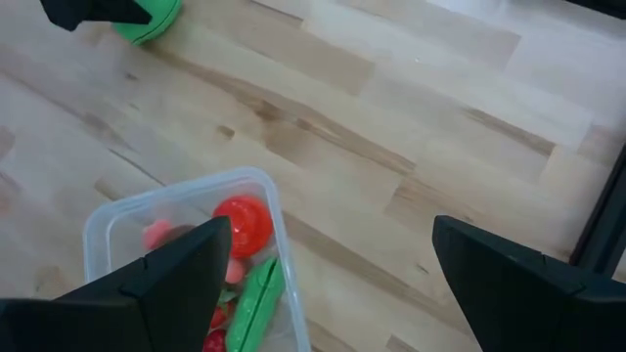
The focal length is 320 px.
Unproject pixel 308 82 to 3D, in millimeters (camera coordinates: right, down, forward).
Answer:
(-4, -99, 334)

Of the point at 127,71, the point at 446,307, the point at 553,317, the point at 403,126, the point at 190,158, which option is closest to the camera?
the point at 553,317

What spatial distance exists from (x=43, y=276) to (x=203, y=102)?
0.252m

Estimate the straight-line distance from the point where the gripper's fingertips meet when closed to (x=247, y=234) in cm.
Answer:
17.1

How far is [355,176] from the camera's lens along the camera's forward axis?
307 mm

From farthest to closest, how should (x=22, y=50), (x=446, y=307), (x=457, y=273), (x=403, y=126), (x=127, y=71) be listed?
(x=22, y=50) > (x=127, y=71) > (x=403, y=126) > (x=446, y=307) > (x=457, y=273)

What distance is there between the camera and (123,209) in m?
0.296

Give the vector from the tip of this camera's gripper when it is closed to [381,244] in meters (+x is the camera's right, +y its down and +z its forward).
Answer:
(0.053, 0.044, 0.182)

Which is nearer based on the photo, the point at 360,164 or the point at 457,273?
the point at 457,273

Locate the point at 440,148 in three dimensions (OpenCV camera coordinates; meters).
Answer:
(0.121, -0.027, 0.301)

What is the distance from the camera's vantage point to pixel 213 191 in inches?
12.75

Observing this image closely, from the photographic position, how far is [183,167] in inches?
13.23

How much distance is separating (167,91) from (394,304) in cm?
32.5

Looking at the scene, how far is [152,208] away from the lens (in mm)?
332

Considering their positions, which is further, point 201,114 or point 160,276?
point 201,114

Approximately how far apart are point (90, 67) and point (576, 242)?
541 mm

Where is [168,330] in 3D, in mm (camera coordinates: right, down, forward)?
(-30, 32, 66)

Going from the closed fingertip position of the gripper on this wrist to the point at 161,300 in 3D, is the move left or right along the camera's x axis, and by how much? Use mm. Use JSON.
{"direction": "left", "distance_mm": 41}

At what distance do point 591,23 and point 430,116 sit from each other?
17.7cm

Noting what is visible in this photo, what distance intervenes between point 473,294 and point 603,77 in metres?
0.329

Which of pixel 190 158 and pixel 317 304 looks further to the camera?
pixel 190 158

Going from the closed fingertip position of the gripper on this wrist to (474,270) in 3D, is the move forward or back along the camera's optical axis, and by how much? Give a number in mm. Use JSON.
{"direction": "back", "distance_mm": 23}

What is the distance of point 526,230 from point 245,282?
9.97 inches

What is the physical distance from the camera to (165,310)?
6.5cm

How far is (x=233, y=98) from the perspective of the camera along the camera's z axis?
0.344 meters

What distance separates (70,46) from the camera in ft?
1.287

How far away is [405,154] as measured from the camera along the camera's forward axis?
30.4cm
